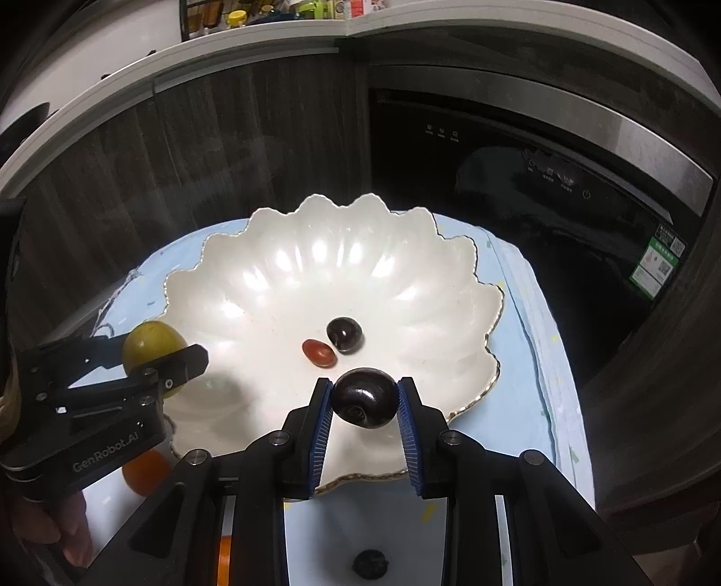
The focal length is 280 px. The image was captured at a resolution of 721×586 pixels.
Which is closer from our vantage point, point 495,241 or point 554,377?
point 554,377

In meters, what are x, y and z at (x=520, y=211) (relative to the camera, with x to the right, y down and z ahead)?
(0.223, -0.140, 0.332)

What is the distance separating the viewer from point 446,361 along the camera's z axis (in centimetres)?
19.4

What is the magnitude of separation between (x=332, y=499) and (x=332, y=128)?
0.622 metres

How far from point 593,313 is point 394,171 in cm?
45.1

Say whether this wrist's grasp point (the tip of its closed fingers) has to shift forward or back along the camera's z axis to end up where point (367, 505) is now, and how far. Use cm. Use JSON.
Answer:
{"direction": "forward", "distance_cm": 2.2}

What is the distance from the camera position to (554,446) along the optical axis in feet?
0.516

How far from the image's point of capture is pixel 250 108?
380 mm

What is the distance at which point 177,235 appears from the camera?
17.87 inches

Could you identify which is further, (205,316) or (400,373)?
(205,316)

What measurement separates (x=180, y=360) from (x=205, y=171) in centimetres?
45.4

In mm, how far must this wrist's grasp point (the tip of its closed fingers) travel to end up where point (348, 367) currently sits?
92

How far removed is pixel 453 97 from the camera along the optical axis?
30.9 cm

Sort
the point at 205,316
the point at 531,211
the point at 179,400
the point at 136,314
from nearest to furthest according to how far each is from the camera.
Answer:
the point at 179,400, the point at 205,316, the point at 136,314, the point at 531,211

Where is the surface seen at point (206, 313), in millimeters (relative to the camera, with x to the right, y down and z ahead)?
(-155, 3, 243)

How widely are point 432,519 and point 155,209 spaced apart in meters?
0.603

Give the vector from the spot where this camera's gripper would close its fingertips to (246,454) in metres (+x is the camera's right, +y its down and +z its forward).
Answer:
(-0.036, 0.006, -0.061)

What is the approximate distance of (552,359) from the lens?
0.205 meters

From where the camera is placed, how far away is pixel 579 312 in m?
0.310

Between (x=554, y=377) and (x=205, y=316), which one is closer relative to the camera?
(x=554, y=377)

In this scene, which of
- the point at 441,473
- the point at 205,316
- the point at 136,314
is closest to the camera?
the point at 441,473

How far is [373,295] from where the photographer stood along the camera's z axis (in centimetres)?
26.9

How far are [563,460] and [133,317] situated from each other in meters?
0.482

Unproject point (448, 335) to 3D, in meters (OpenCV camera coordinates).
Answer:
(0.066, 0.020, 0.212)

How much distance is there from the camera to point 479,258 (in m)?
0.295

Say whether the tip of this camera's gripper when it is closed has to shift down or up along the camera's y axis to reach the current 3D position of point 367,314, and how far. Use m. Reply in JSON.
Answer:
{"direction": "up", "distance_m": 0.033}

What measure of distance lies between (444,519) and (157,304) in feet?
1.252
